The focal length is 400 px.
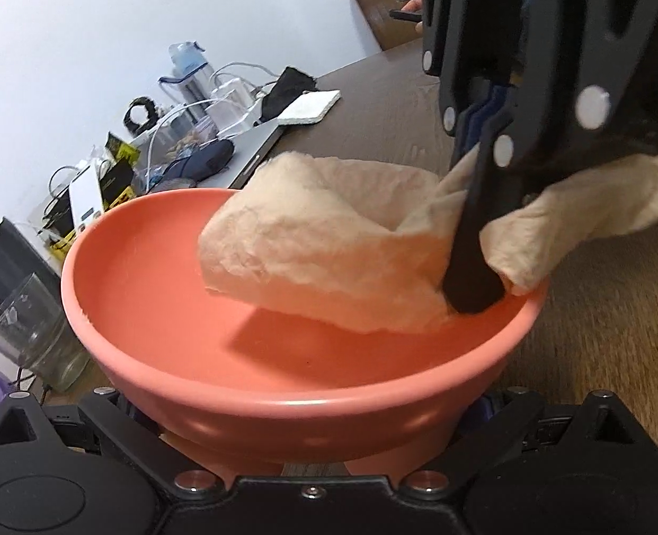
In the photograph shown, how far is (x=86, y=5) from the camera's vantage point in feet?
1.820

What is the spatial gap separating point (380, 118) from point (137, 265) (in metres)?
0.354

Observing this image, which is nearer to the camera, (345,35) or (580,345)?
(580,345)

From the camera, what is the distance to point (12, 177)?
1.472 feet

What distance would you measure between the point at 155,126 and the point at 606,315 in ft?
2.144

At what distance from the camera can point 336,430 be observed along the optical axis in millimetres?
66

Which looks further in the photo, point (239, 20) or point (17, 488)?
point (239, 20)

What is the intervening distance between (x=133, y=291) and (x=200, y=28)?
975 millimetres

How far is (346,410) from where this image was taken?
2.42 inches

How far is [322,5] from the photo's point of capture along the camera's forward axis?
4.344 ft

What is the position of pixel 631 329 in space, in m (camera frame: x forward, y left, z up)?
(0.126, -0.124, -0.024)

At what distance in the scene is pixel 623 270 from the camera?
0.478 feet

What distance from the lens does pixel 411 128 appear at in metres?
0.363

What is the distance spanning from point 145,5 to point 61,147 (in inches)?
17.08

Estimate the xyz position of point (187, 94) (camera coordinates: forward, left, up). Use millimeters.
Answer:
(792, 315, 391)

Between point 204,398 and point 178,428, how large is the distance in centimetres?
2.1

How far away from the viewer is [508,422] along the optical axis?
2.99 inches

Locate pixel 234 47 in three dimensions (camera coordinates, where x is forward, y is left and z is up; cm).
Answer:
(94.8, 25.3, 60.5)

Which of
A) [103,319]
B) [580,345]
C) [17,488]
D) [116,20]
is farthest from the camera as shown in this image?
[116,20]

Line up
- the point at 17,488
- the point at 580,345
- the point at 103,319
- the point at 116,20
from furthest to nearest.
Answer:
the point at 116,20
the point at 580,345
the point at 103,319
the point at 17,488

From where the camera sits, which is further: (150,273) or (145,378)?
(150,273)

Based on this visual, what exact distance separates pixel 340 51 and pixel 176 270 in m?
1.559

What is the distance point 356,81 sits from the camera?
0.605 metres
